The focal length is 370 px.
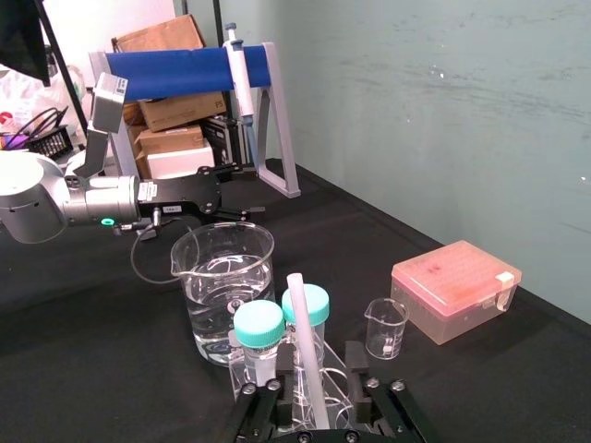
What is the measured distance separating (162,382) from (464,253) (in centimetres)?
35.9

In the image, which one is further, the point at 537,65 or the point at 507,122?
the point at 507,122

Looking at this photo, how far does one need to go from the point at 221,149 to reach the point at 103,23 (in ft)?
4.095

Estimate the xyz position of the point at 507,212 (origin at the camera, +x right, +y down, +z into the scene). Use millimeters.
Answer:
(432, -30, 749)

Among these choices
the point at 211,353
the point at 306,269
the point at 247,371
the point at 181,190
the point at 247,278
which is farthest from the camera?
the point at 306,269

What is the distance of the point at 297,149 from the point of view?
4.768ft

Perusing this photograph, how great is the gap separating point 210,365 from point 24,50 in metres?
1.178

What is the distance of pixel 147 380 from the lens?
0.352m

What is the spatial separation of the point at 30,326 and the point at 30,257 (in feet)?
0.602

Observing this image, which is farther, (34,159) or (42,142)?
(42,142)

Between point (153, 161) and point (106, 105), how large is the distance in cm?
155.8

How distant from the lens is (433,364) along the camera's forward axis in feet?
1.182

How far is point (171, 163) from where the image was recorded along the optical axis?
1.804 metres

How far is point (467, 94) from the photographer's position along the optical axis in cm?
75.1

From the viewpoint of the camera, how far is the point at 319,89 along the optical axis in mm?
1206

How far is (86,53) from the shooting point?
226.2 centimetres

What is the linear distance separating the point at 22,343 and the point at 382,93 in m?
0.911

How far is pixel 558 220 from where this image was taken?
0.664 metres

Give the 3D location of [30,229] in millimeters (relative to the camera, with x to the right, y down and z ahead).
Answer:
(-301, 2, 405)

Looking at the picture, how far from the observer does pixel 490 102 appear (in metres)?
0.713

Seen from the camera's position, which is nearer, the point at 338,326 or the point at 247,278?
the point at 247,278

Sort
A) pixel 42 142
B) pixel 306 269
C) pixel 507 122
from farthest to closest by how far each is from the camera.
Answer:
pixel 42 142
pixel 507 122
pixel 306 269

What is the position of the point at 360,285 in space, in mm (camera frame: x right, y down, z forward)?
(80, 76, 472)
